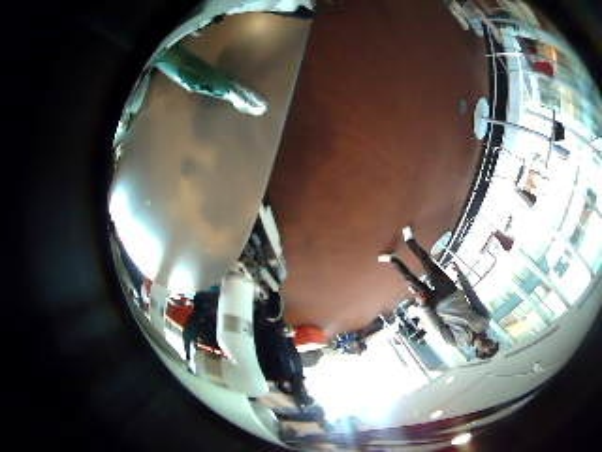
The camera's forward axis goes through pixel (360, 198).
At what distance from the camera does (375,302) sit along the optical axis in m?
2.45

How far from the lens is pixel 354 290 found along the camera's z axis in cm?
185.8

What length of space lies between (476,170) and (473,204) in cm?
59.5

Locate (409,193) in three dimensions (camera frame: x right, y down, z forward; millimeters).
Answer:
(478, -60, 1375)

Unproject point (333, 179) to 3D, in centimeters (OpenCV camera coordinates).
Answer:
(-19.6, -13.5, 98.2)

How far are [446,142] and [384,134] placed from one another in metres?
0.81

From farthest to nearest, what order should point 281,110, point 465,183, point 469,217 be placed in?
point 469,217
point 465,183
point 281,110

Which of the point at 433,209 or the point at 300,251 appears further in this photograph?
the point at 433,209

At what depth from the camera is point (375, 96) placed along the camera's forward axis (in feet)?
2.69

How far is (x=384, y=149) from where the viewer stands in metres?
1.04

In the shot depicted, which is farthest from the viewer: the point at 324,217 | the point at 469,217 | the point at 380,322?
the point at 380,322

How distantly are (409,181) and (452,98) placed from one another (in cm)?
99.4

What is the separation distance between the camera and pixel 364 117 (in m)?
0.86

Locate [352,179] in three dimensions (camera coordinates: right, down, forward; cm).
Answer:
(-6.6, -14.3, 104.4)

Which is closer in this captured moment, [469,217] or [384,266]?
[384,266]

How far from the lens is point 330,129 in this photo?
812mm

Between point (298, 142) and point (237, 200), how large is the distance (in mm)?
749

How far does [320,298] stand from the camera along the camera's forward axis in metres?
1.62

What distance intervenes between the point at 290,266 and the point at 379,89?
5.350 feet

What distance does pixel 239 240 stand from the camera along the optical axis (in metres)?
0.16

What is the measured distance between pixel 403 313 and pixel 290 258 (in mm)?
4451

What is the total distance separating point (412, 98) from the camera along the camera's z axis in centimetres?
92.5
